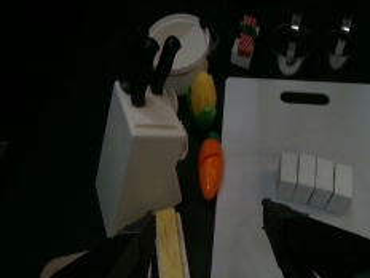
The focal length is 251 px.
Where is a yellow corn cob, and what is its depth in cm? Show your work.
Pixel: (203, 93)
Opposite edges: (189, 101), (216, 101)
Apparent span = 216 − 189 = 27 px
True span ≈ 4.2 cm
Depth = focal length × true span ÷ apparent span = 251 × 4.2 ÷ 27 = 39.0 cm
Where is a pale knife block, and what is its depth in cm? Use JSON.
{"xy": [133, 160], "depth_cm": 26.2}
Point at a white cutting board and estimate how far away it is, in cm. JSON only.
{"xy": [253, 163], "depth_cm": 37.3}
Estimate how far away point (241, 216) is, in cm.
34.0
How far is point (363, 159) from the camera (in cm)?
36.7
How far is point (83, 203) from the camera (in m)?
0.365
